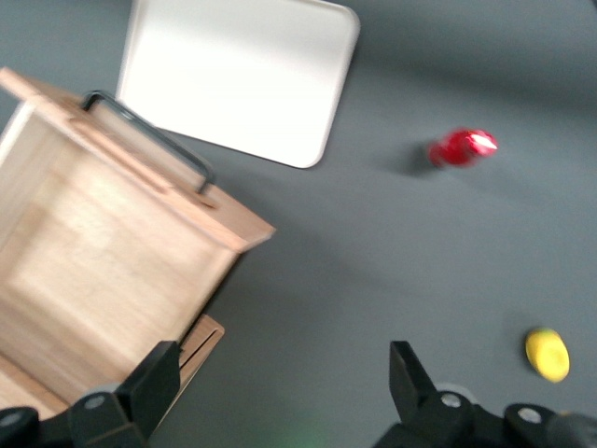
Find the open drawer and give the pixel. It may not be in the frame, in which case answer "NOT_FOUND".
(104, 253)
